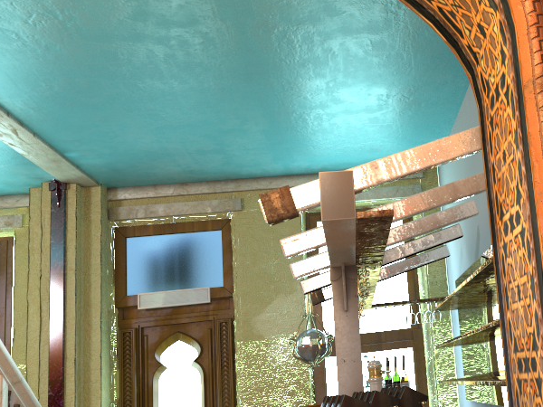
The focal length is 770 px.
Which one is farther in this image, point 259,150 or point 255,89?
point 259,150

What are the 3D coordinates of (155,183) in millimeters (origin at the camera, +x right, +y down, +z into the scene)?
(-1480, -274, 11252)

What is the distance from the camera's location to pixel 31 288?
1092 centimetres

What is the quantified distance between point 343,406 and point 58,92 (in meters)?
4.81

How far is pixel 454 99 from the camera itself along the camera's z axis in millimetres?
8343

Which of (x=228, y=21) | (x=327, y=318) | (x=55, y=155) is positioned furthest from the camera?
(x=327, y=318)

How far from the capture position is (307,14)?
637 centimetres

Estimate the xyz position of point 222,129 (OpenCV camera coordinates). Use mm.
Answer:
(-519, -826, 9143)

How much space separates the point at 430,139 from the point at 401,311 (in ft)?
8.39

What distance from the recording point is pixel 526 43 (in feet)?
10.4

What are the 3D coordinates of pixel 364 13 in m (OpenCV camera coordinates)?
(0.72, -1.55, 6.34)

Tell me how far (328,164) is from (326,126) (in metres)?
1.63

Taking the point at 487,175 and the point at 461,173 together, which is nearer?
the point at 487,175

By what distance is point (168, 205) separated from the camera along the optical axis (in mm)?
11268

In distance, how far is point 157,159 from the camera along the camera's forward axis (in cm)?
1018

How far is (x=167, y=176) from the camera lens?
11.0 metres

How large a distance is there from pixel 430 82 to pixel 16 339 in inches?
253

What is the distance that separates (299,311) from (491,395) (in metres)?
3.89

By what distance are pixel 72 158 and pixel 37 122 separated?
4.26 ft

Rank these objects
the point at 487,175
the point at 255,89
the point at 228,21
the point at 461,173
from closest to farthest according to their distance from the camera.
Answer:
the point at 487,175 < the point at 228,21 < the point at 255,89 < the point at 461,173

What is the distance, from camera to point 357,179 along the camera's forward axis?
4.43m

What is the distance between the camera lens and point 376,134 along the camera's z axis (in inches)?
374

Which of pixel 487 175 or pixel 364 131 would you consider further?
pixel 364 131
